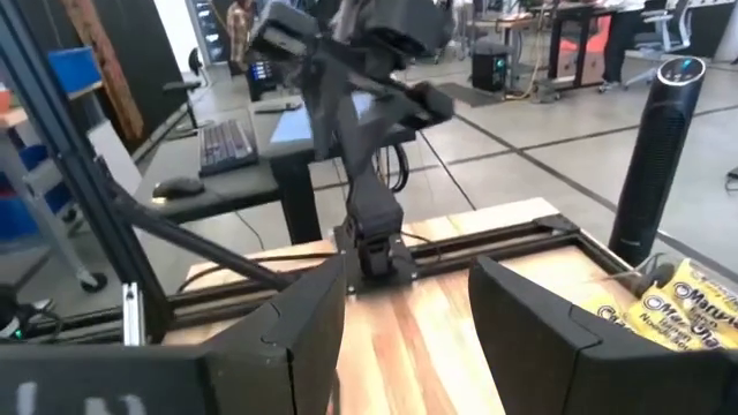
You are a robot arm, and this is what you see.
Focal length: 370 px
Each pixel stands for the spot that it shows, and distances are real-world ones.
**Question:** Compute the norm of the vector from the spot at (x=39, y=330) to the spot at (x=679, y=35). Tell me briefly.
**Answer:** 5.5 m

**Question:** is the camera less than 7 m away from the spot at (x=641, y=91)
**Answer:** Yes.

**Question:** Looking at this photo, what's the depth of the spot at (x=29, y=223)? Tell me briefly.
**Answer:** Depth: 2.0 m.

